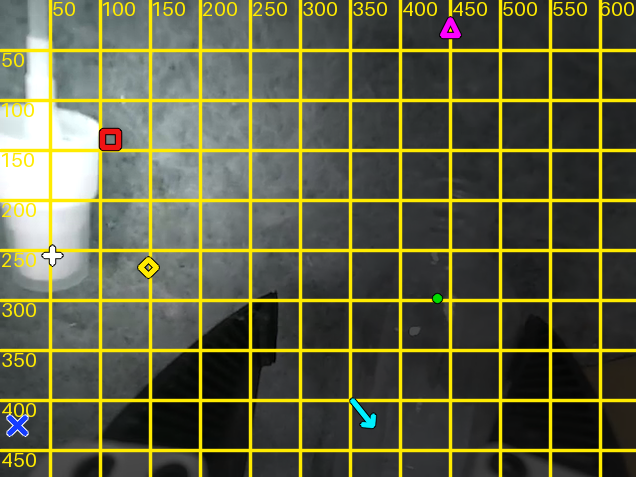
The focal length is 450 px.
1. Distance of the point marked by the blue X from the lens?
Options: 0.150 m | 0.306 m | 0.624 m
0.150 m
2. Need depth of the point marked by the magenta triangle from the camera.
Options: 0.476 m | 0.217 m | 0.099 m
0.099 m
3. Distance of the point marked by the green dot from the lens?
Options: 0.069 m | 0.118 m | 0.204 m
0.118 m
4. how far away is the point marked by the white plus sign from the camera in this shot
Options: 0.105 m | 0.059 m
0.105 m
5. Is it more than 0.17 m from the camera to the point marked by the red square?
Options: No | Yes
No
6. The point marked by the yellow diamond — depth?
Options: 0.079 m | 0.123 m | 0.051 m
0.123 m
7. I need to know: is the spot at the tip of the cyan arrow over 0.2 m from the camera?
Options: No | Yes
No
